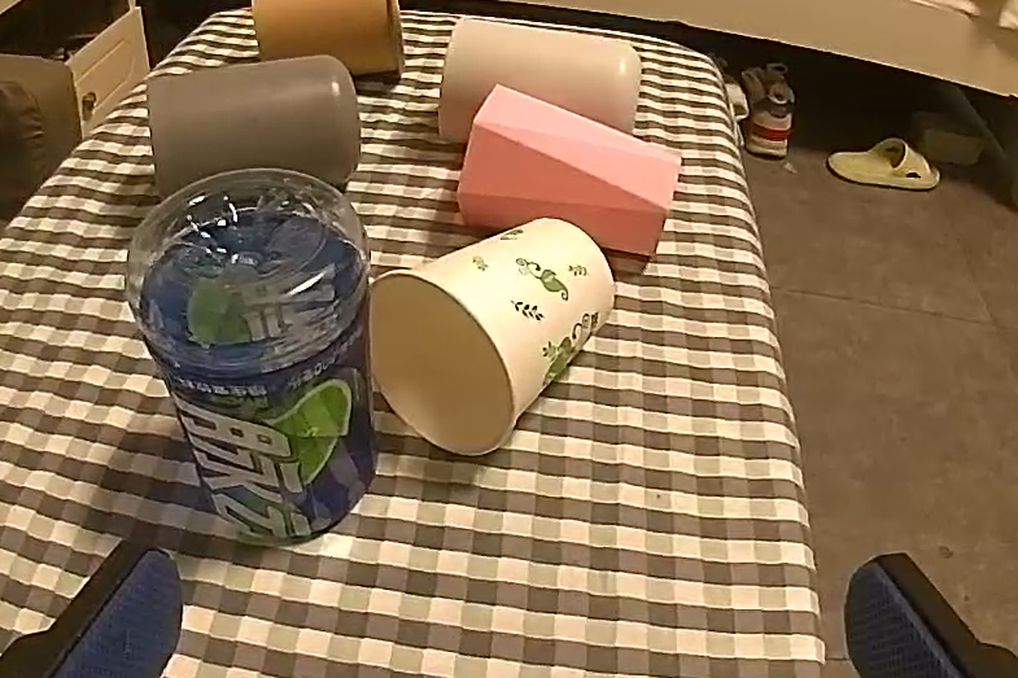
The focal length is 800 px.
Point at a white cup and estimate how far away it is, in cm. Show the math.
Position in the image: (540, 74)
Endpoints: (443, 78), (638, 98)
Size in pixels = √((638 − 443)² + (98 − 78)²) = 196 px
Actual size ≈ 10.3 cm
Distance = focal length × actual size / size in pixels = 800 × 10.3 / 196 = 42.0 cm
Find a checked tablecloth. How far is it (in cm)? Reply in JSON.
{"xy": [467, 656], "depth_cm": 23.9}
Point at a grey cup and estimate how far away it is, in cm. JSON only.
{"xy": [248, 121], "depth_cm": 35.5}
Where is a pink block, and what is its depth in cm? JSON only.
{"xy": [567, 178], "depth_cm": 35.6}
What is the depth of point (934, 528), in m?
0.884
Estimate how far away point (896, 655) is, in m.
0.088
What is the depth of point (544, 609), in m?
0.252
